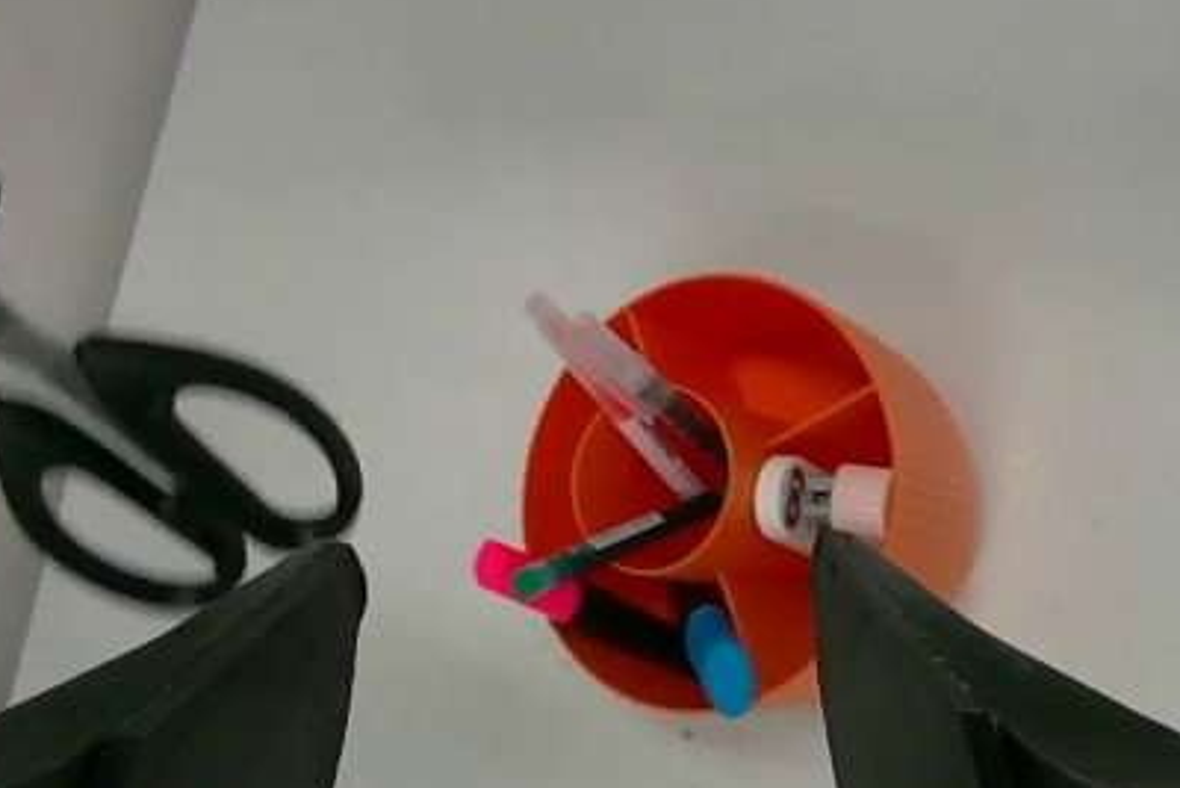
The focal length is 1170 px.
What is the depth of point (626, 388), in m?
0.355
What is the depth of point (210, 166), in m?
0.766
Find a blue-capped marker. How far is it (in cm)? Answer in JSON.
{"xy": [715, 650], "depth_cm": 35.2}
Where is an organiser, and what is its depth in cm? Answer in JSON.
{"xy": [768, 358], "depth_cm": 44.9}
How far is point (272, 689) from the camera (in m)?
0.113
